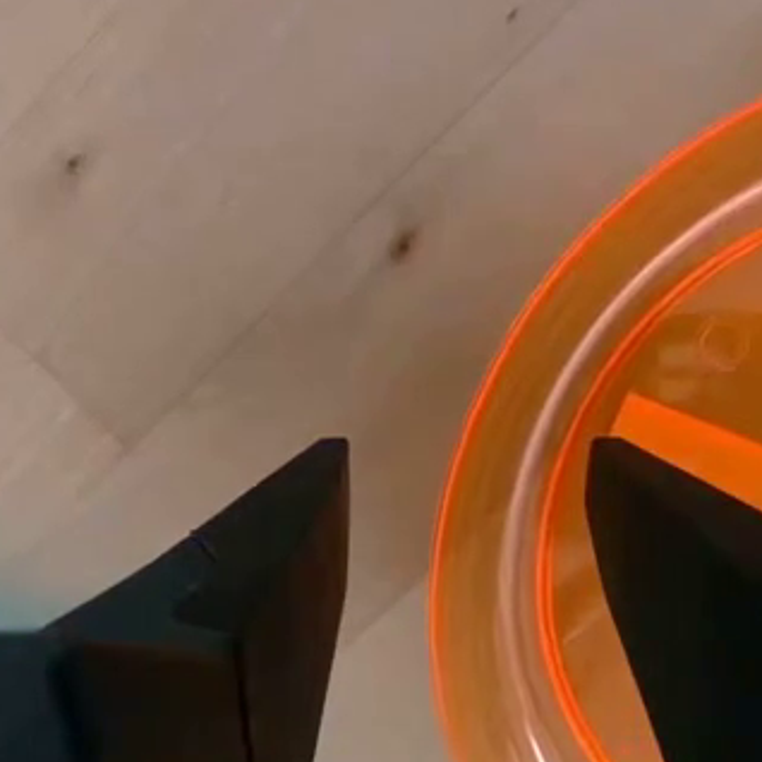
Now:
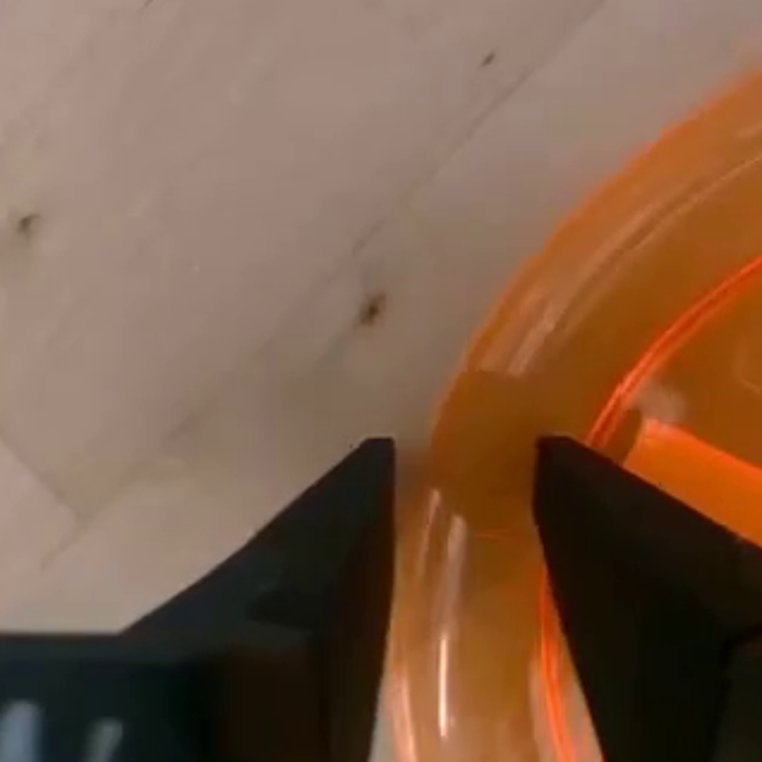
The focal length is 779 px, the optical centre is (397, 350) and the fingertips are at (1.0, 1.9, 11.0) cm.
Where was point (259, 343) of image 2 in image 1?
[294, 280]
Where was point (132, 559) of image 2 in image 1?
[170, 487]
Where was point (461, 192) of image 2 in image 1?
[485, 140]
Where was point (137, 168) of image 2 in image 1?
[179, 115]
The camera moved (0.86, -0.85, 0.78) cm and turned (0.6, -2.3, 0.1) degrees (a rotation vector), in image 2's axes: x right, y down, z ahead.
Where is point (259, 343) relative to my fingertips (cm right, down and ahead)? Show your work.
In image 1: (294, 280)
Lens distortion: small
Corrected for the turn = (294, 280) rotated by (-0.6, 2.3, -0.1) degrees = (326, 289)
Disparity in x = 326 - 259 = 67 px
Pixels from centre = 326 - 397 = -71 px
Depth = (focal length * move right - pixels from centre * move ahead) / disparity = (779 * 0.86 - (-71) * 0.78) / 67 = (669.94 - (-55.38)) / 67 = 725.32 / 67 = 10.8 cm
Right of the camera = (x - centre x) * depth / focal length = (259 - 397) * 10.8 / 779 = -1.9 cm
Down from the camera = (y - centre y) * depth / focal length = (343 - 350) * 10.8 / 779 = -0.1 cm
Offset = (right, down, depth) - fingertips = (-1.9, -0.1, 10.8) - (1.0, 1.9, 11.0) = (-2.9, -2.0, -0.2) cm
Is that point where the fingertips would close? no
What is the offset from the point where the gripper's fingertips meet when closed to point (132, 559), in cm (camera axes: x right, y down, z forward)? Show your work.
In image 1: (170, 487)
Lens distortion: small
Corrected for the turn = (170, 487) rotated by (-0.6, 2.3, -0.1) degrees = (203, 494)
Disparity in x = 203 - 132 = 71 px
Pixels from centre = 203 - 397 = -194 px
Depth = (focal length * move right - pixels from centre * move ahead) / disparity = (779 * 0.86 - (-194) * 0.78) / 71 = (669.94 - (-151.32)) / 71 = 821.26 / 71 = 11.6 cm
Right of the camera = (x - centre x) * depth / focal length = (132 - 397) * 11.6 / 779 = -3.9 cm
Down from the camera = (y - centre y) * depth / focal length = (559 - 350) * 11.6 / 779 = 3.1 cm
Offset = (right, down, depth) - fingertips = (-3.9, 3.1, 11.6) - (1.0, 1.9, 11.0) = (-4.9, 1.2, 0.6) cm
Is that point where the fingertips would close? maybe
